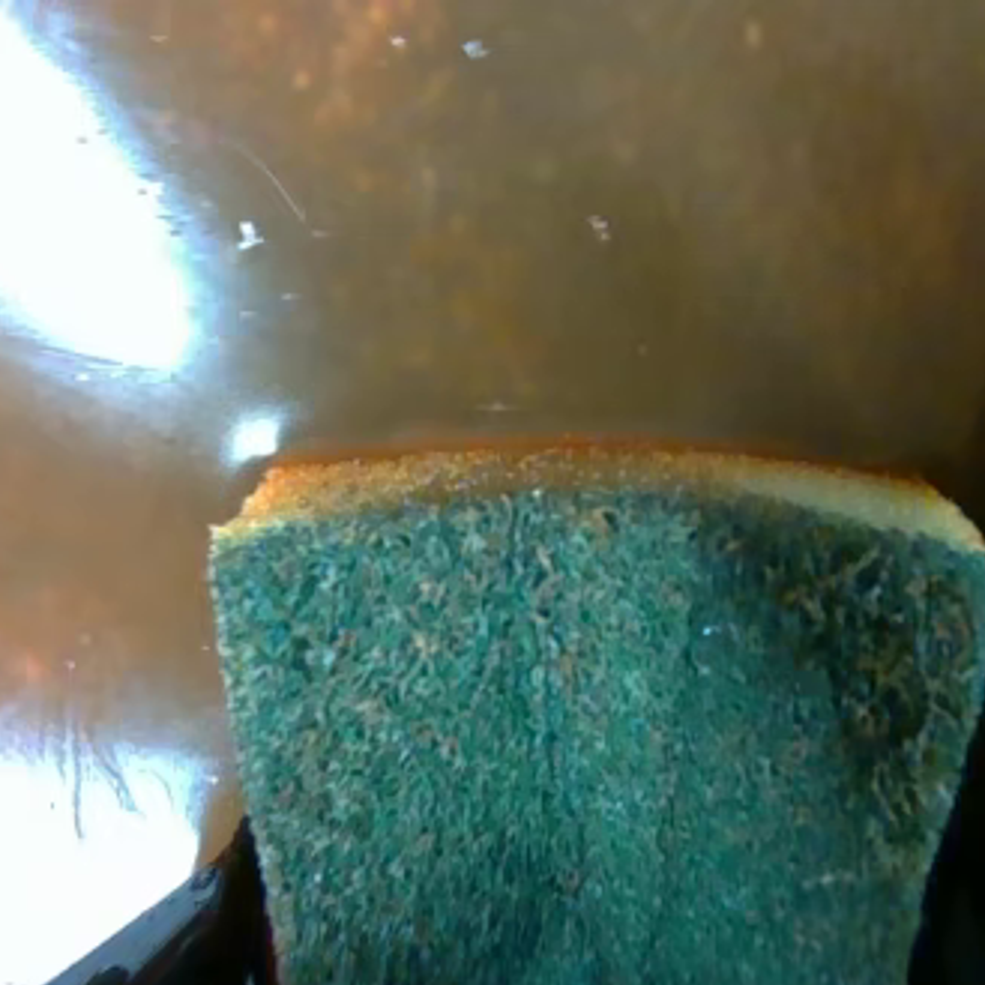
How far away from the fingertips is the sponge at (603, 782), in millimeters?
The fingertips are 18 millimeters from the sponge at (603, 782).

